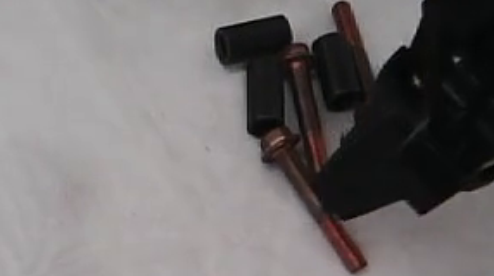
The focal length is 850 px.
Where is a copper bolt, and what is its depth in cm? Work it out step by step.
Pixel: (278, 142)
Edges: (268, 132), (367, 262)
Apparent span = √((367 - 268)² + (262 - 132)²) = 163 px
Physical span ≈ 7.2 cm
Depth = focal length × physical span / apparent span = 850 × 7.2 / 163 = 37.5 cm
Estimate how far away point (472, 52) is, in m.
0.252
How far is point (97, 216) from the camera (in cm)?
37.1
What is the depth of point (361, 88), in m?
0.399
